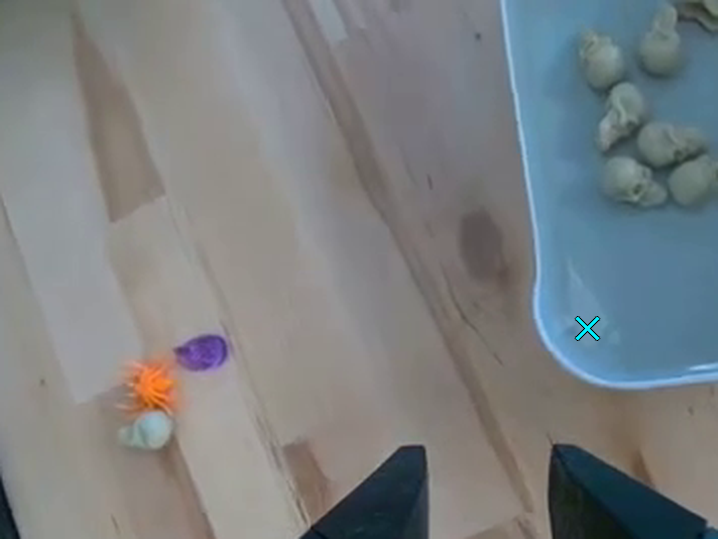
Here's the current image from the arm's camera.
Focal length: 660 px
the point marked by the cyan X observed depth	24.7 centimeters
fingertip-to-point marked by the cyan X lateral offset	right by 4.6 centimeters
